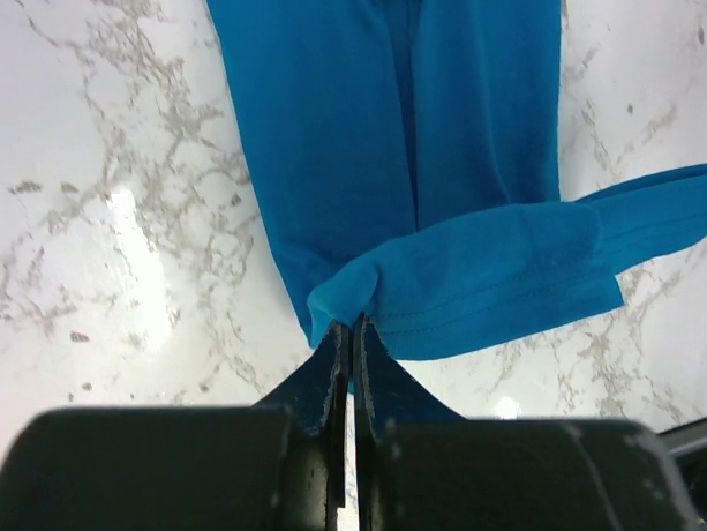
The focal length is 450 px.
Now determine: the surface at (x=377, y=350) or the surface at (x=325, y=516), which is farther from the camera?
The surface at (x=377, y=350).
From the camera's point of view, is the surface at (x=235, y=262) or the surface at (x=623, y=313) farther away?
The surface at (x=623, y=313).
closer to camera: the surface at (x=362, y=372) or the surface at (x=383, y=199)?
The surface at (x=362, y=372).
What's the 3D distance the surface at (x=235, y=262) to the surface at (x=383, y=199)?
10.4 centimeters.
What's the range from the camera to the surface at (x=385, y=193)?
29.6 centimeters.
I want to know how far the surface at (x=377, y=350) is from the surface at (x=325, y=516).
4.9 centimeters.
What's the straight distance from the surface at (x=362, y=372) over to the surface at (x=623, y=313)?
37.5 centimeters.
